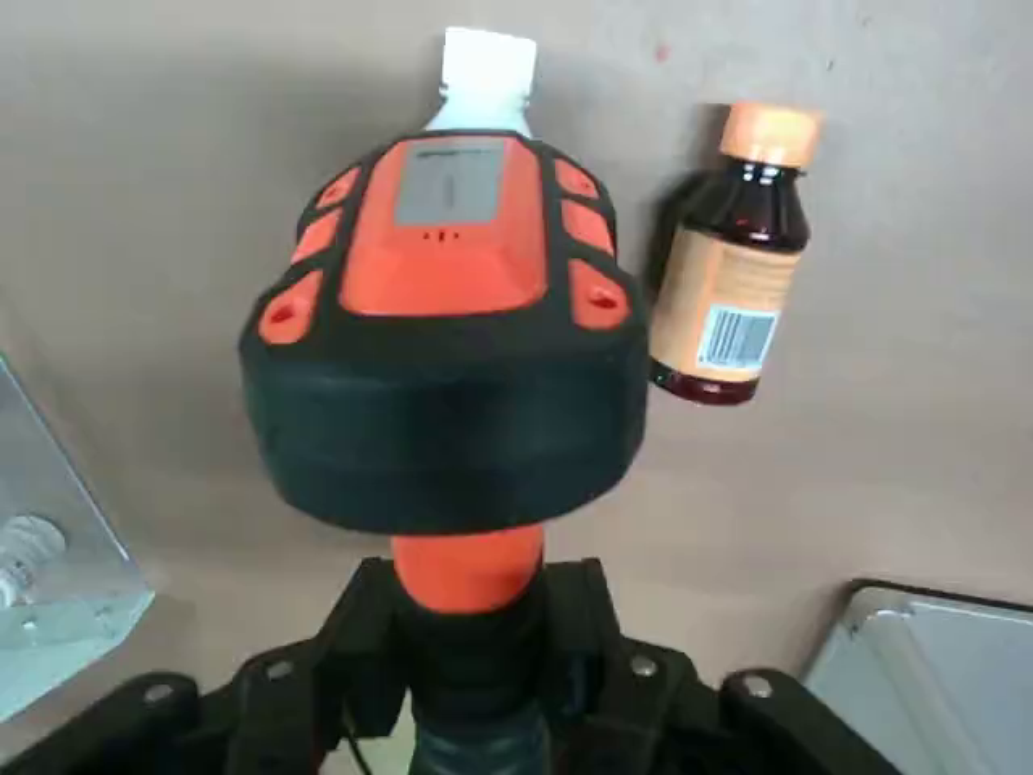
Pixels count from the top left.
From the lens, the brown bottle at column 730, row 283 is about 21 cm away.
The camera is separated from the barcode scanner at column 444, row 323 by 8 cm.
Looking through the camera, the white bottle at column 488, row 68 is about 19 cm away.
